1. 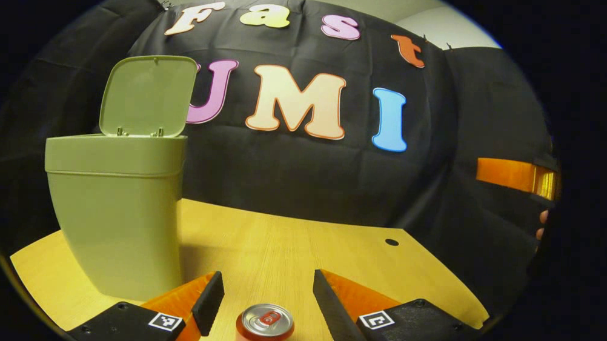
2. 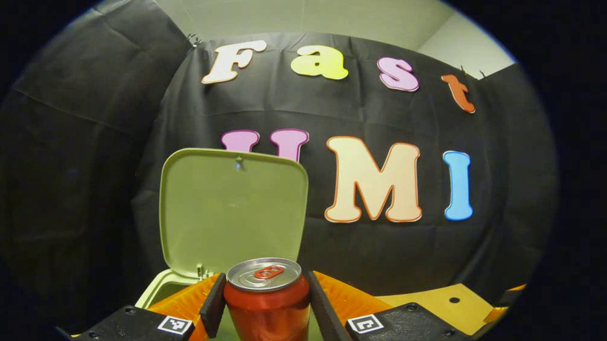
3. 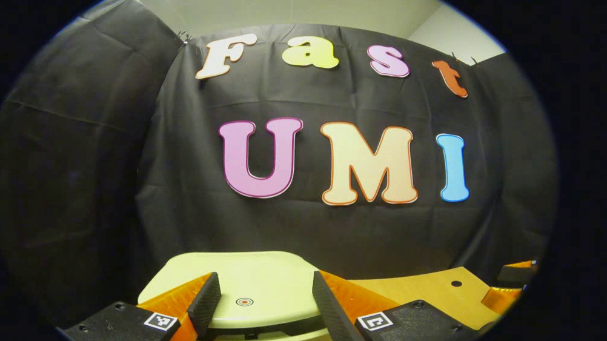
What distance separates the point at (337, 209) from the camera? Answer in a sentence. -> The depth is 24.2 inches.
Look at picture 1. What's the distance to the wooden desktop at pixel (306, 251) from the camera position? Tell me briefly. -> Maybe 18.4 inches.
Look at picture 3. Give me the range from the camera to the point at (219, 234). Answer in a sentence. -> I'd say 25.4 inches.
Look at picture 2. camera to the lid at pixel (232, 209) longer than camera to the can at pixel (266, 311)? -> Yes.
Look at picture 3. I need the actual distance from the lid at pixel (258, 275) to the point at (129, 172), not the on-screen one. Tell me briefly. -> roughly 26.3 inches
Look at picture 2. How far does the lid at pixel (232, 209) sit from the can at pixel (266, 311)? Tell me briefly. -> approx 5.9 inches
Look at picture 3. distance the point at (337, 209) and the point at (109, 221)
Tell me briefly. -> Somewhere around 30.5 inches.
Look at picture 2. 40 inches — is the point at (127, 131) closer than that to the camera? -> Yes.
